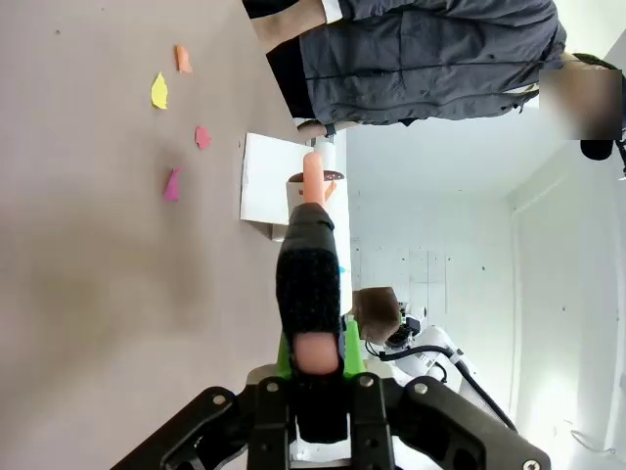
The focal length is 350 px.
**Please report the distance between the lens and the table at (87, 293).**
About 15.3 cm.

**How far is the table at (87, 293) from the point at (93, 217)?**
About 3.9 cm.

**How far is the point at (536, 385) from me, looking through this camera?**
About 295.6 cm.

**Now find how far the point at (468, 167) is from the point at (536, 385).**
About 237.4 cm.

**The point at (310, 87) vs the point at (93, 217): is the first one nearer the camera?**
No.

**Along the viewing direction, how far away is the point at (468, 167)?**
About 342.3 cm.

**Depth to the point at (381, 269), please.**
About 401.4 cm.

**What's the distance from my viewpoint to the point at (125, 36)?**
About 16.2 cm.

